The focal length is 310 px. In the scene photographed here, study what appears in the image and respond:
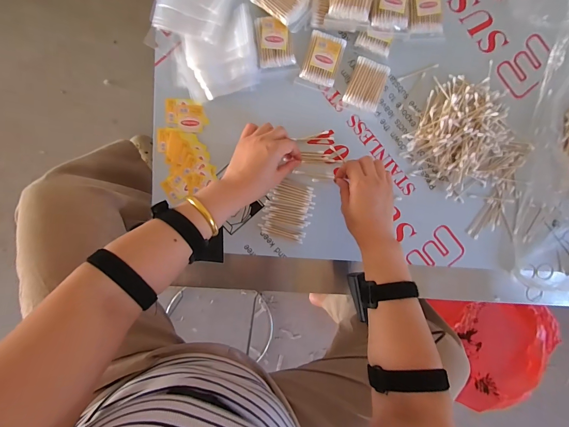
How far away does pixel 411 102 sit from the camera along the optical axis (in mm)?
505

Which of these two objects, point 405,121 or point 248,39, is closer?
point 248,39

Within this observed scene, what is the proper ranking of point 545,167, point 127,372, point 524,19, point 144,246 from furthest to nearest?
1. point 545,167
2. point 524,19
3. point 127,372
4. point 144,246

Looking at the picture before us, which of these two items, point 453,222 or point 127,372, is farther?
point 453,222

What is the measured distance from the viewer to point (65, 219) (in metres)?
0.44

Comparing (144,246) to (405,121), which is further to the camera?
(405,121)

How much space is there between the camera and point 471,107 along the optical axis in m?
0.48

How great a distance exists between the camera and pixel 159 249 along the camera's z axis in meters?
0.34

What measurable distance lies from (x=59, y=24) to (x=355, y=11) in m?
0.88

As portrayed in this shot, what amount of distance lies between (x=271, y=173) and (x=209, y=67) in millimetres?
201

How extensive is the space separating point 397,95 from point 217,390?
507mm

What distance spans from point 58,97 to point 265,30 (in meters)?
0.77

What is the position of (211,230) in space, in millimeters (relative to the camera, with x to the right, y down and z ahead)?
(-96, 22, 399)

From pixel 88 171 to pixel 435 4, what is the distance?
24.80 inches

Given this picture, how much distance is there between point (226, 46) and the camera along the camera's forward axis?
46.6cm

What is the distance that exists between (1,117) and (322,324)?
3.797 feet

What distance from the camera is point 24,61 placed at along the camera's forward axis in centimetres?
87.2

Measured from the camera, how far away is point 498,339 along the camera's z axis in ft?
3.00

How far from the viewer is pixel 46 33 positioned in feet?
2.84

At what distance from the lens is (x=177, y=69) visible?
486mm

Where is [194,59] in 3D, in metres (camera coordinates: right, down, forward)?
(-0.141, -0.240, 0.477)

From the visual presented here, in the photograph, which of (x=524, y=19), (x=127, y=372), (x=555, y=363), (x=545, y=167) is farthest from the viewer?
(x=555, y=363)

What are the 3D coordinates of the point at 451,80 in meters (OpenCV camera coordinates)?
(0.270, -0.215, 0.495)
